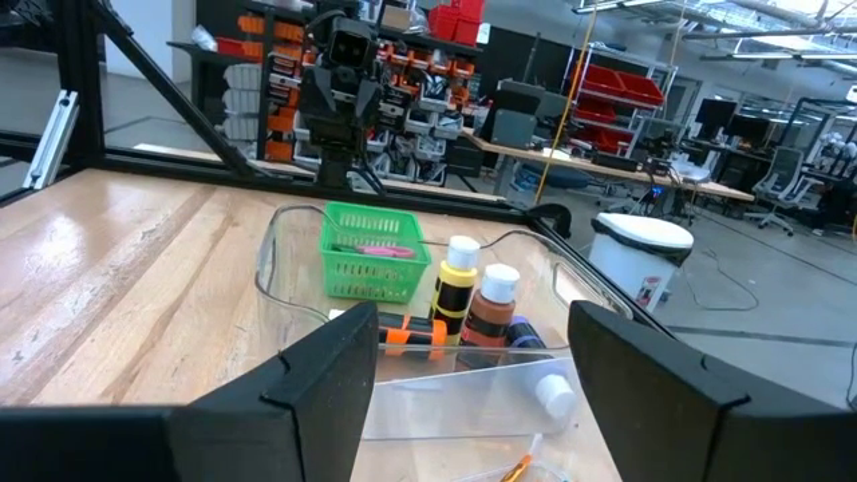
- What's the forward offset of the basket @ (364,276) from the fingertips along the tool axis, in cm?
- 30.1 cm
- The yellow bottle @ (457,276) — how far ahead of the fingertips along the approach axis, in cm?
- 24.5 cm
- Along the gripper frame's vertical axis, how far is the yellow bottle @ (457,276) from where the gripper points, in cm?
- Down: 10.3 cm
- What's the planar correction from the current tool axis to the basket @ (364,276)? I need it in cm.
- Left: 7.7 cm and down: 13.0 cm
